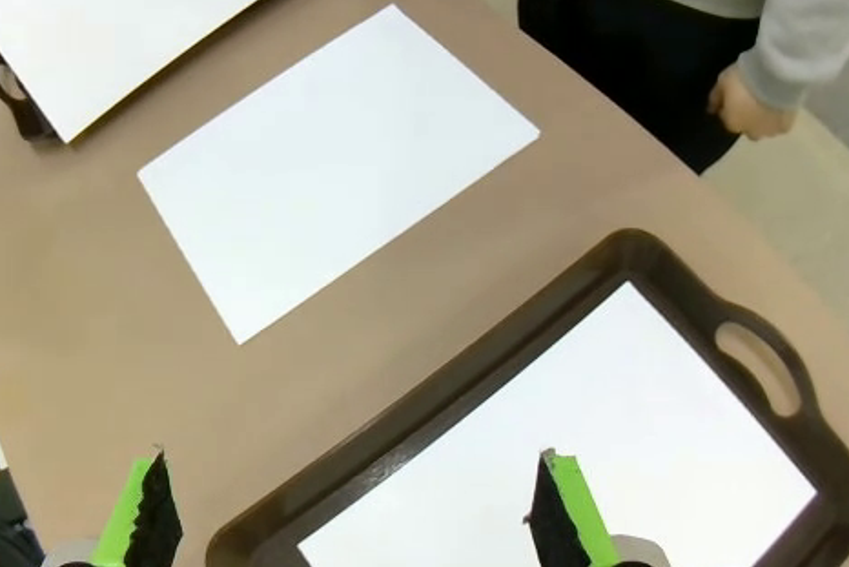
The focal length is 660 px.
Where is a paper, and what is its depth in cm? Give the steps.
Pixel: (378, 128)
Edge pixels: (188, 258), (465, 68)
Span in pixels = √((465 - 188)² + (258 - 68)²) = 336 px
True span ≈ 29.4 cm
Depth = focal length · true span / span in pixels = 660 · 29.4 / 336 = 57.8 cm
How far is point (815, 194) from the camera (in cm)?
134.5
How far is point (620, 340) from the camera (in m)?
0.432
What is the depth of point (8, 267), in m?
0.578
